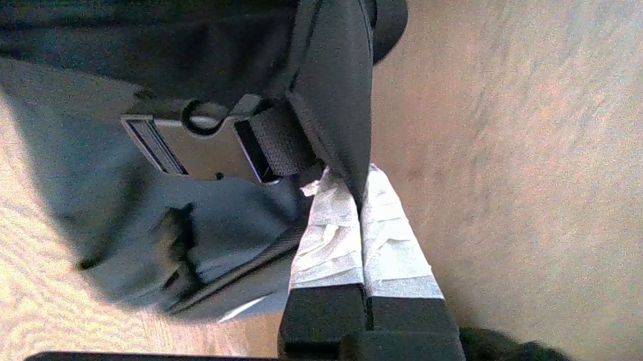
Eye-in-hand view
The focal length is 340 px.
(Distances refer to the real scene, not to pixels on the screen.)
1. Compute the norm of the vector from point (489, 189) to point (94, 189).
My estimate is 59.9 cm.
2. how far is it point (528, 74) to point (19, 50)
Close to 69.0 cm.
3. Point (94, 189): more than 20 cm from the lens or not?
yep
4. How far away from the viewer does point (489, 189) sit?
61.1 cm from the camera.
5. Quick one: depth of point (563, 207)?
That's 72.2 cm.
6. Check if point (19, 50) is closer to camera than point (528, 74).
yep
